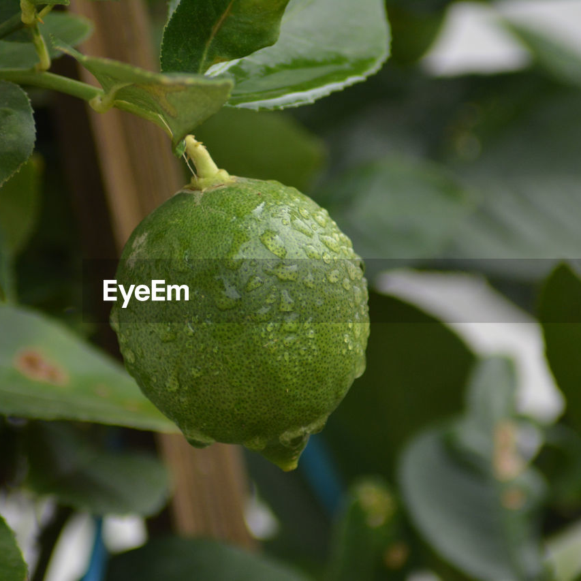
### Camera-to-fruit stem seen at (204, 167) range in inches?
10.2 inches

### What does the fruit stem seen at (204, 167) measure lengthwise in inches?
0.5 inches

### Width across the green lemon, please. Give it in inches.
2.1 inches

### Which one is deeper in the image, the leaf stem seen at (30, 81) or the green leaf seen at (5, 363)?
The green leaf

